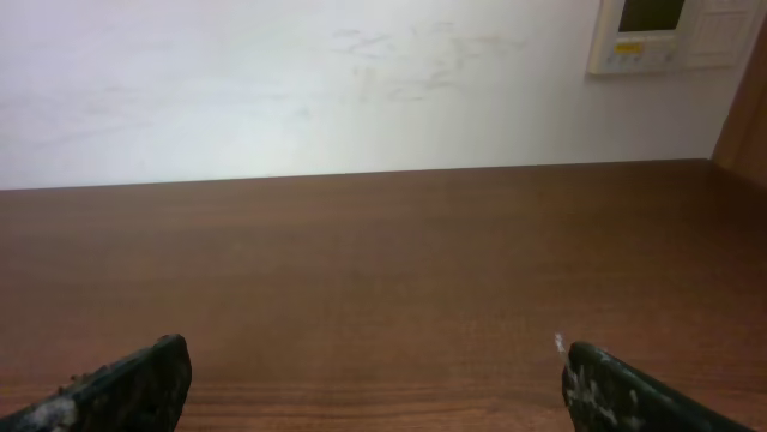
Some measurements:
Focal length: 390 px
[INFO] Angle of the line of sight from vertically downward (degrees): 61
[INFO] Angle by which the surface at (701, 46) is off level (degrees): 88
